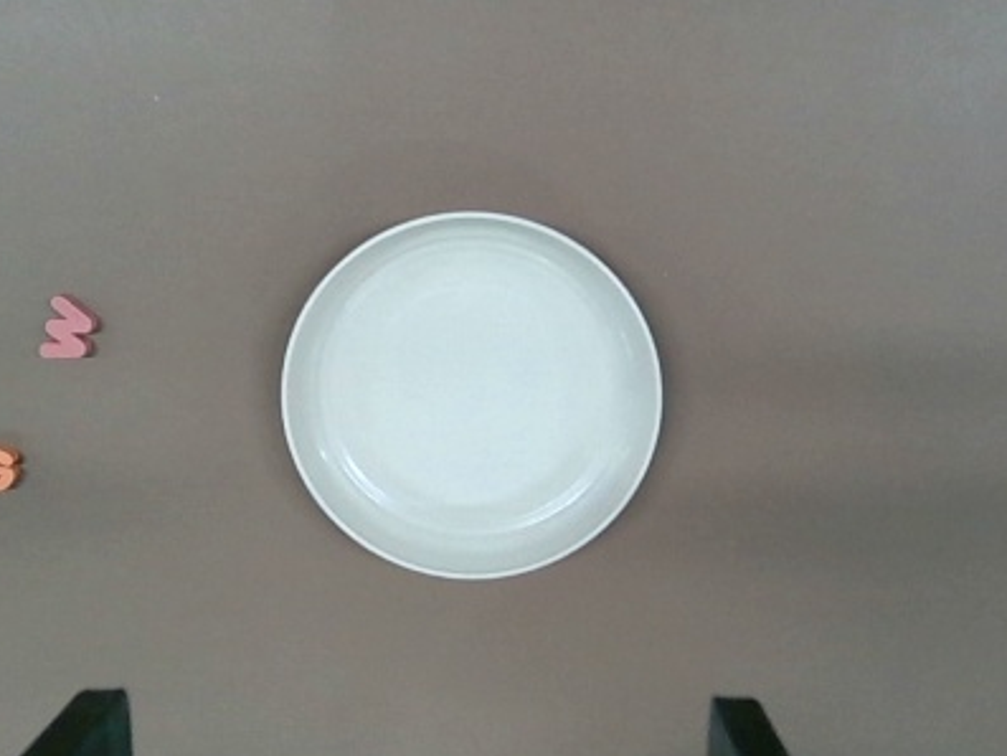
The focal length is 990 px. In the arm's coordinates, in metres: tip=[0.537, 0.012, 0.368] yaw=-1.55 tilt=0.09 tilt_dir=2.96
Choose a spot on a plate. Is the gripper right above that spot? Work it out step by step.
Plate: at (473, 371)
Where the gripper would land: (478, 331)
Offset right in the image: about -0.003 m
Offset up in the image: about -0.022 m
Image right, in the arm's axes = (cos(yaw), sin(yaw)) = (cos(-1.55), sin(-1.55)) = (0.021, -1.000)
Image up, in the arm's axes = (-sin(yaw), cos(yaw)) = (1.000, 0.021)
Move = offset right * image right + offset up * image up = -0.003 * (0.021, -1.000) + (-0.022) * (1.000, 0.021) = (-0.022, 0.003) m
Goal = tip + move = (0.537, 0.012) + (-0.022, 0.003) = (0.515, 0.015) m
Length of the move = sqrt((-0.022)^2 + 0.003^2) = 0.022 m
Lined up (within 0.02 m)? 0.022 >= 0.02, so no
